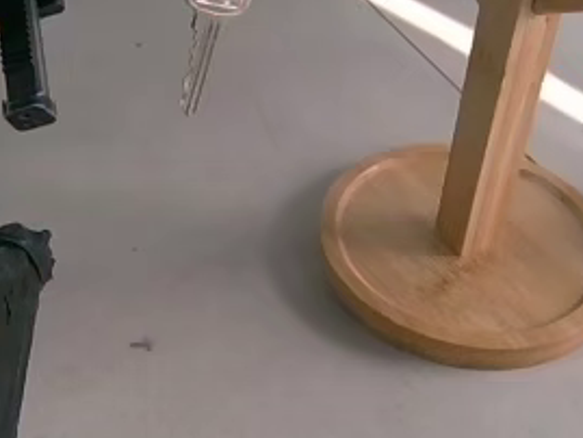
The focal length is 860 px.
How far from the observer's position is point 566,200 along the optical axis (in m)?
0.385

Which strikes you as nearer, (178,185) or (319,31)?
(178,185)

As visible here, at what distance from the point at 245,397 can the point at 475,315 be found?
0.306ft

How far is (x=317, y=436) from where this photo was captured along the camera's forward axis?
0.998 feet

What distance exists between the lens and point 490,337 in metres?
0.326

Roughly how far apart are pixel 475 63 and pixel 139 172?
0.166 metres

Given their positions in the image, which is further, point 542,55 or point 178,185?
point 178,185

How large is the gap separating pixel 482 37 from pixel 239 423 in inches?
6.40

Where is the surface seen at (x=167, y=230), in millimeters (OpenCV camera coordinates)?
(-55, 5, 375)

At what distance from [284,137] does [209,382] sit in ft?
0.498

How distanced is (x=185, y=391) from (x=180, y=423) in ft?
0.044

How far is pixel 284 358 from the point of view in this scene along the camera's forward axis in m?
0.328

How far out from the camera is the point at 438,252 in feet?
1.177

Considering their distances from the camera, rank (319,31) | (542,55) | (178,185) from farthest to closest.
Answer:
1. (319,31)
2. (178,185)
3. (542,55)

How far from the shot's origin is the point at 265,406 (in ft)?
1.024

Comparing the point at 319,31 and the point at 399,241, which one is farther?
the point at 319,31

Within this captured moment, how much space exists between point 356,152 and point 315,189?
0.036 m

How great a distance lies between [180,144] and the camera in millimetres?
420

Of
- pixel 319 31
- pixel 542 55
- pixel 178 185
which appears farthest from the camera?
pixel 319 31

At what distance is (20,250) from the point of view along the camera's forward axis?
9.4 cm

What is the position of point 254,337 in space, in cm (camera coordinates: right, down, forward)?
(-1.5, 4.6, 33.5)

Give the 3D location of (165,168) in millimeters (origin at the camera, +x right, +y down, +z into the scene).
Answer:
(-60, -25, 406)

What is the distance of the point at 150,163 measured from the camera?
0.408m
